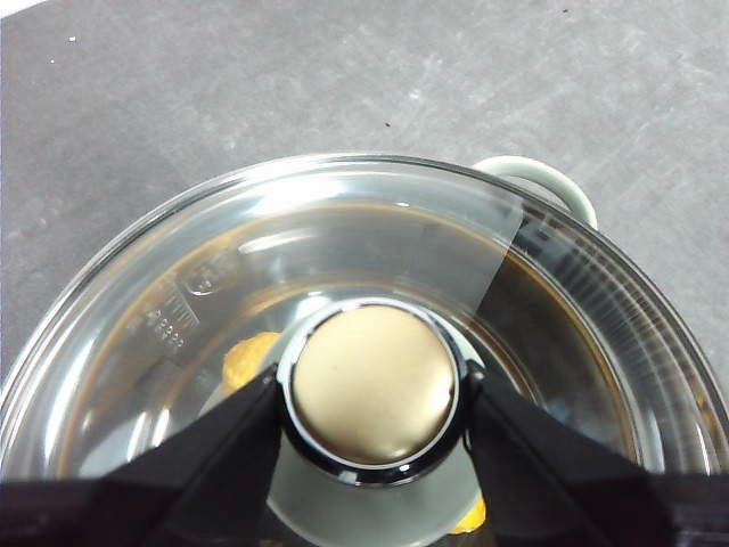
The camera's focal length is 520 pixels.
| the surface at (547, 174) camera distance | 10 inches |
| the surface at (299, 377) depth value | 4 inches |
| distance between the surface at (547, 174) and the surface at (573, 482) | 8 inches |
